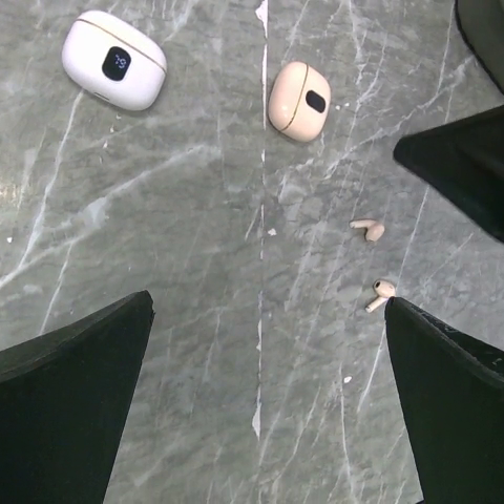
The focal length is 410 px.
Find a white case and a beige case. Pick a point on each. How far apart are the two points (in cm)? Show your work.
White case: at (112, 59), depth ≈ 22.5 cm
Beige case: at (298, 100), depth ≈ 28.9 cm
Gap in the image plane ≈ 10.5 cm
Depth gap = 28.9 - 22.5 = 6.4 cm
Straight-line distance = √(gap in the image plane² + depth gap²) = √(10.5² + 6.4²) = 12.3 cm
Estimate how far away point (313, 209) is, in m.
0.33
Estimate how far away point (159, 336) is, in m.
0.26
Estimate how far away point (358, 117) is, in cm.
35.0
